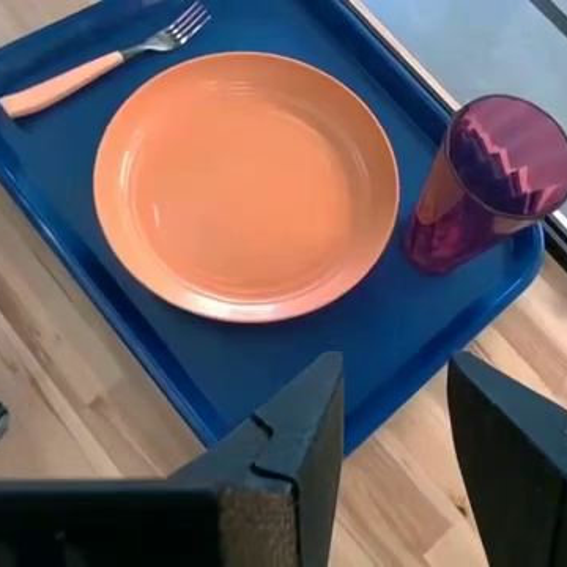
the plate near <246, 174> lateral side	left
